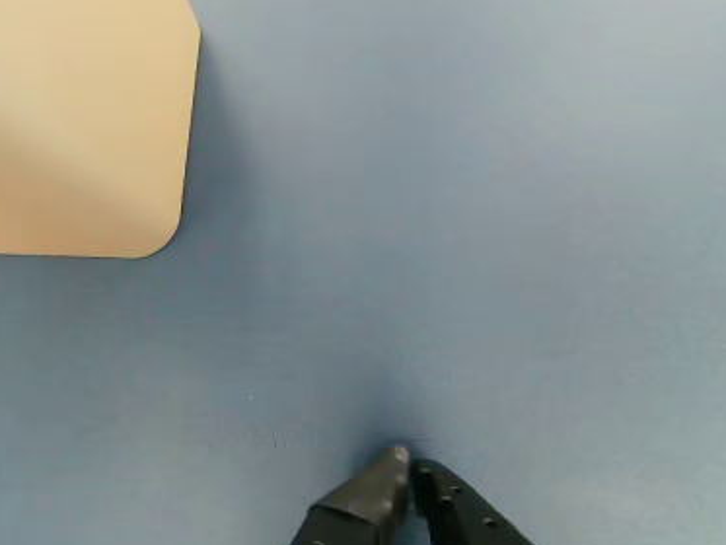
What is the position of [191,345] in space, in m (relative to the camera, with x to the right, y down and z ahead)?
(-0.061, 0.026, 0.165)

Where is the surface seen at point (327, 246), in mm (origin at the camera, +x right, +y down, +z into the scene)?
(-13, -9, 173)

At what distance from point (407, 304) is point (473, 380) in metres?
0.03

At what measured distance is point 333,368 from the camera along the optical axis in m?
0.16

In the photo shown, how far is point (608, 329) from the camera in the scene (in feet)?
0.53

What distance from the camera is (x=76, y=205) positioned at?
13.3cm

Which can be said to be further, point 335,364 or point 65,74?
point 335,364

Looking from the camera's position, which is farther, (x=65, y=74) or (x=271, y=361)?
(x=271, y=361)

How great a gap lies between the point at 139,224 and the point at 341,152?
0.255 ft

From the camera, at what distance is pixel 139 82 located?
15.0cm

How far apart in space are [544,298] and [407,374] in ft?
0.17

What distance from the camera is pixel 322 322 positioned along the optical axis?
0.17 meters

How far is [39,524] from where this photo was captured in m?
0.15

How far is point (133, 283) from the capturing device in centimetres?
17.2

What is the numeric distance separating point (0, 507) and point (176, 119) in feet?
0.49

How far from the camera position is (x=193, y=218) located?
17.8 centimetres
